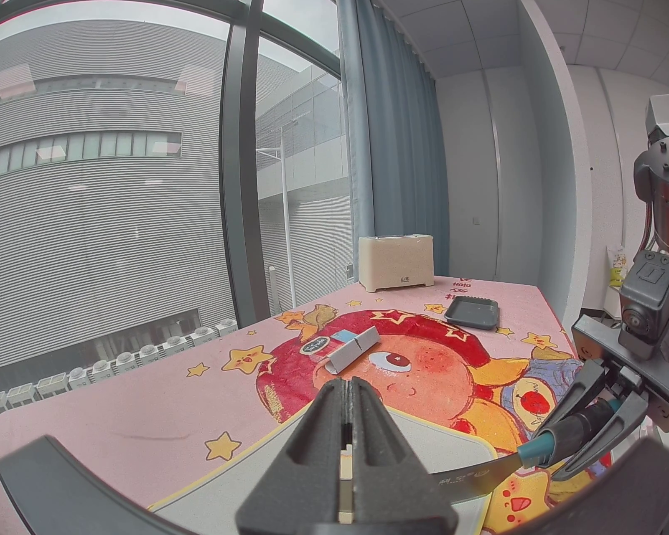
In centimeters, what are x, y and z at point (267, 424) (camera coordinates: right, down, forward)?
(-7.2, 16.8, 19.6)

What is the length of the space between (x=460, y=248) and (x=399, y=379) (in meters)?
2.68

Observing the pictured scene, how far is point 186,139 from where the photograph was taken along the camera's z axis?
0.63m

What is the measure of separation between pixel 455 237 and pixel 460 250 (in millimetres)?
178

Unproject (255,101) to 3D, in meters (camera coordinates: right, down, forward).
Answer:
(-0.293, -0.612, 0.659)

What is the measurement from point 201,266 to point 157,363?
51.6 cm

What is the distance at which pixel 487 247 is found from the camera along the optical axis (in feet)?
7.40

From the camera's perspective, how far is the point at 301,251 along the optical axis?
3.584ft

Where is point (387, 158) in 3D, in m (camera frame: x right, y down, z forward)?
(0.272, -0.568, 1.052)

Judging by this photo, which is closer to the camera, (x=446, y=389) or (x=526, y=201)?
(x=446, y=389)

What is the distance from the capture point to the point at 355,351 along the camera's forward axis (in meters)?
0.31

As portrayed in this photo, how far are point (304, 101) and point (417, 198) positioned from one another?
1.08 m

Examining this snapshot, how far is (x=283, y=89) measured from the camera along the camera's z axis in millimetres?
887

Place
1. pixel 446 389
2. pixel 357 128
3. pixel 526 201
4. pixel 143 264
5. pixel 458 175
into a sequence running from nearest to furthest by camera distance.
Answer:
pixel 446 389, pixel 143 264, pixel 357 128, pixel 526 201, pixel 458 175

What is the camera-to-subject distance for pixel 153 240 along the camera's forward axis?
0.60 m

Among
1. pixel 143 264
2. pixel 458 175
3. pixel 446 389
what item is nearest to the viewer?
pixel 446 389

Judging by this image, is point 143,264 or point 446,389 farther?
point 143,264

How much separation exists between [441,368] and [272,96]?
119.1cm

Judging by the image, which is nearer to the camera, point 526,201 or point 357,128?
point 357,128

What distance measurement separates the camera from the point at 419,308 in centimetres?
49.4

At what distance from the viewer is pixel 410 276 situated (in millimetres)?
648

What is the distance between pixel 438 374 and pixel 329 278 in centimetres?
102.8

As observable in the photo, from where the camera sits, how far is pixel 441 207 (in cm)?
218.0
